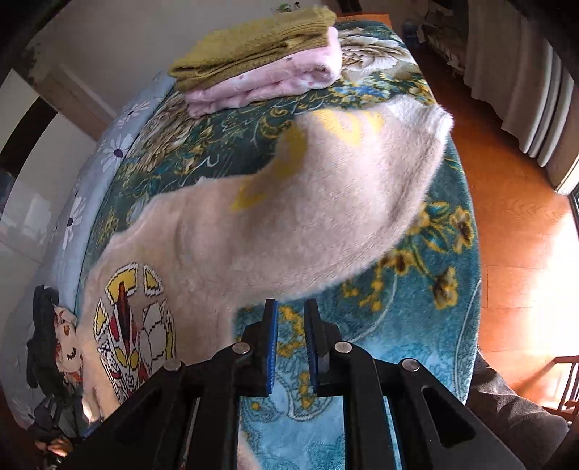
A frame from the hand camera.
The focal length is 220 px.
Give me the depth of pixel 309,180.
~13.6cm
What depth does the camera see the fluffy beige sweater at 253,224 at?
~16.7cm
